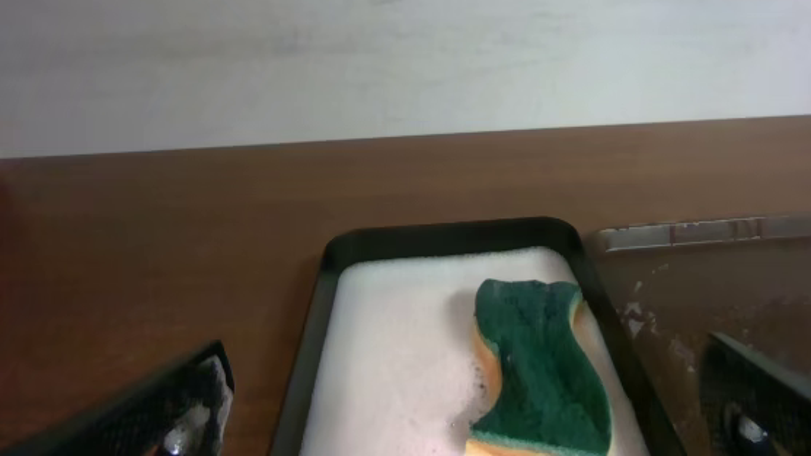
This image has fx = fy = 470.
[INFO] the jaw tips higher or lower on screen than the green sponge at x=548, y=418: Higher
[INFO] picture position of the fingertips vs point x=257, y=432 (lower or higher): Higher
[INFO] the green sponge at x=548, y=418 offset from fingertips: Right: 2 inches; down: 5 inches; forward: 3 inches
